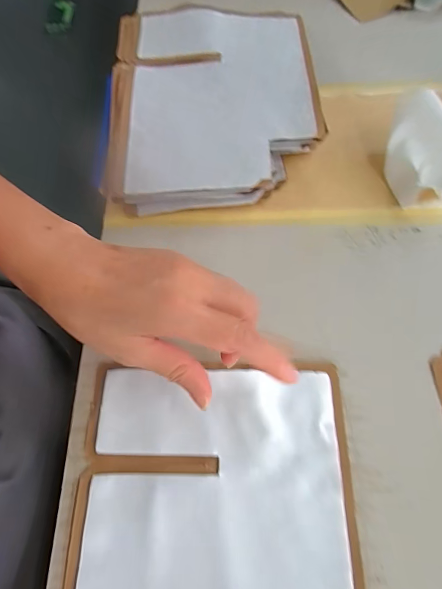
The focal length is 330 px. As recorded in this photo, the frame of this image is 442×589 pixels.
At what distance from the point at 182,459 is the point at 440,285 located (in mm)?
255

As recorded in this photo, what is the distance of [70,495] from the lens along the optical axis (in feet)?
0.781

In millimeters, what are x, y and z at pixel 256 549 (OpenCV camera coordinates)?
(24, 172, 212)

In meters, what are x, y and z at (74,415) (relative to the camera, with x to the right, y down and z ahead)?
(-0.114, 0.096, 0.259)

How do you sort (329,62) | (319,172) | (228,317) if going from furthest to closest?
(329,62) → (319,172) → (228,317)

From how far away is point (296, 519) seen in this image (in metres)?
0.217

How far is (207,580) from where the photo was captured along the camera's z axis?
20.7 centimetres

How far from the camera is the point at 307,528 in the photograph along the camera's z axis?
214mm

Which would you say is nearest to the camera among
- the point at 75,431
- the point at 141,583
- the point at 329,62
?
the point at 141,583

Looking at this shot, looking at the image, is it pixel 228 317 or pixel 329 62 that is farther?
pixel 329 62

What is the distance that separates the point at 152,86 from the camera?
35.5 centimetres

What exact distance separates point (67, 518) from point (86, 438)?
53 millimetres

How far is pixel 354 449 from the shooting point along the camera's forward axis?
0.234 m

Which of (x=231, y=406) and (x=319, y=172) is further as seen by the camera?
(x=319, y=172)

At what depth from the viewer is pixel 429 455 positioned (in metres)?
0.227

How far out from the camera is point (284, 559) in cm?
20.8

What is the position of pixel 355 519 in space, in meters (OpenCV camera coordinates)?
(0.093, 0.157, 0.218)

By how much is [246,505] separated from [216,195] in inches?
9.94

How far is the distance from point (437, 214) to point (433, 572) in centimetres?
28.5

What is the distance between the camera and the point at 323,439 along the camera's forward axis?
0.235m

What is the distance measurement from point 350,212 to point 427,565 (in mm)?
278

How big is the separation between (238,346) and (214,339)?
0.014m

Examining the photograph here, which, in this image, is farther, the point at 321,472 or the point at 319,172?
the point at 319,172
